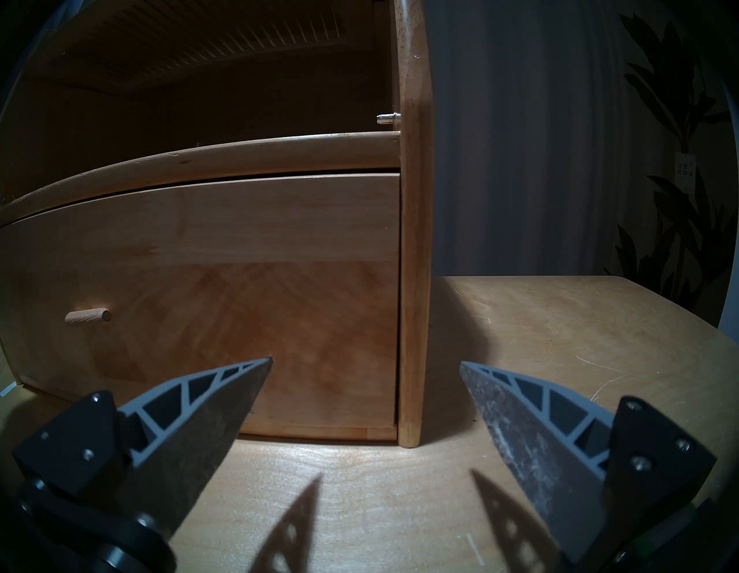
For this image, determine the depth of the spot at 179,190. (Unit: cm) 11.8
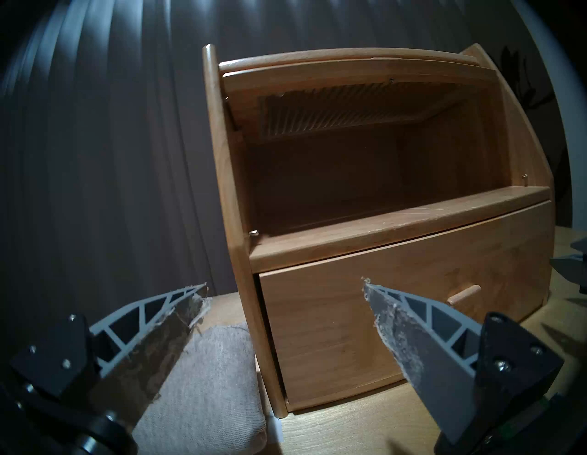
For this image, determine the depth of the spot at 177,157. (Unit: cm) 80.2
